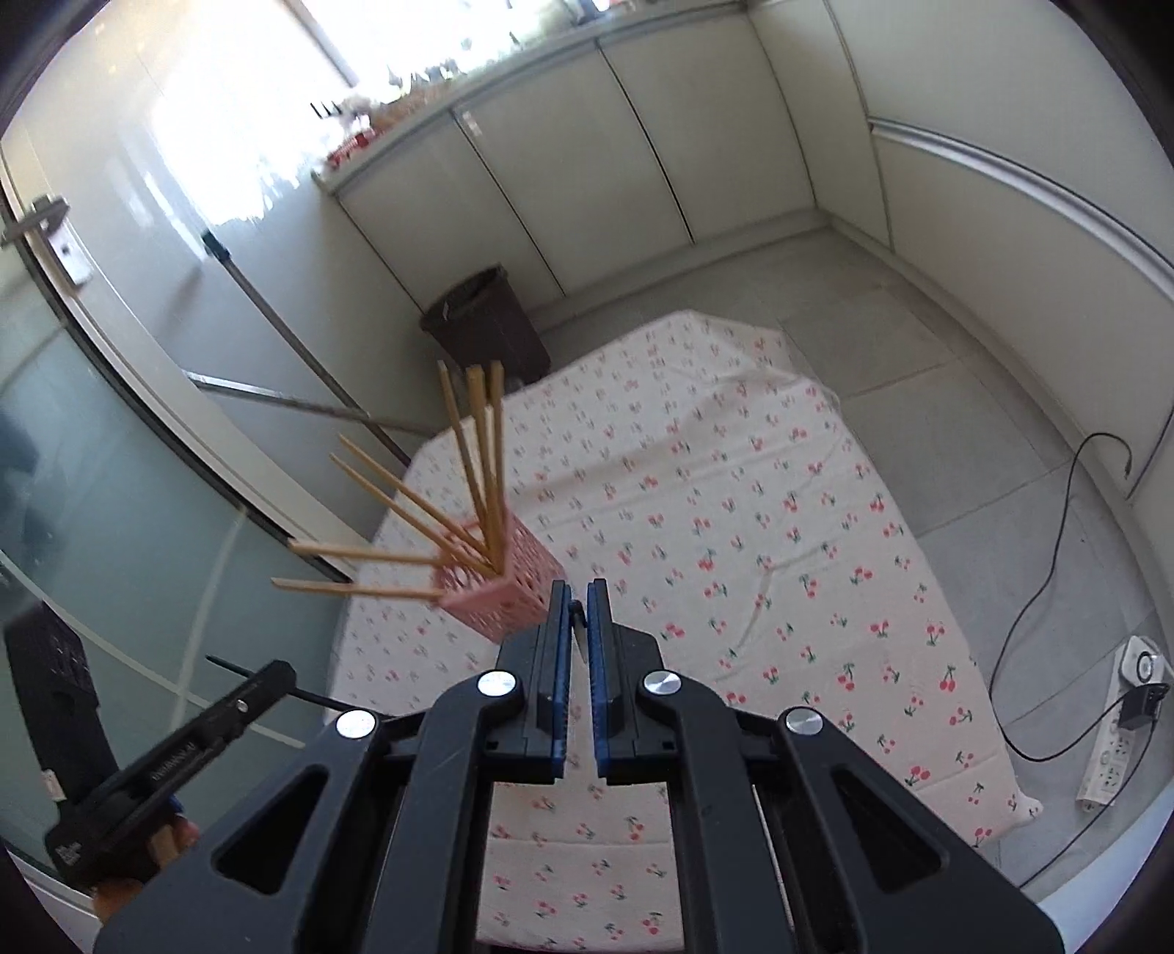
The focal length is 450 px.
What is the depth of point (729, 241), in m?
1.10
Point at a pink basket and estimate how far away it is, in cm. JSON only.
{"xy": [503, 604], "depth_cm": 32.6}
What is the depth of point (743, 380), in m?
0.45
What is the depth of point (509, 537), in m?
0.33
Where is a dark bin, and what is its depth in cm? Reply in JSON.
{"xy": [478, 323], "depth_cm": 98.3}
